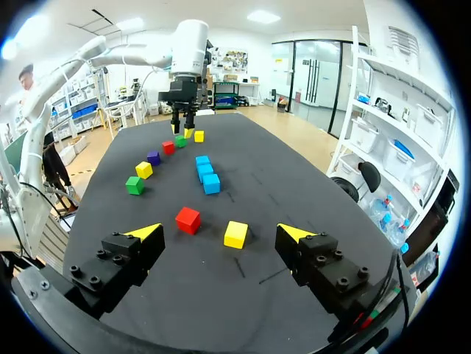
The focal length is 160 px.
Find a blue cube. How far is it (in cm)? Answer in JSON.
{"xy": [211, 184], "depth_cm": 31.3}
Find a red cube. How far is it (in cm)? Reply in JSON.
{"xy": [188, 220], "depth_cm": 23.3}
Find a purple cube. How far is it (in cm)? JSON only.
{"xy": [152, 156], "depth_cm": 39.1}
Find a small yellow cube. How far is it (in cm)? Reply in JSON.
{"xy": [200, 133], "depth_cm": 52.3}
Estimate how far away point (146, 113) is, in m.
3.518
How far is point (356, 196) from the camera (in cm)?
83.8
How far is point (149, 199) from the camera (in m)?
0.303
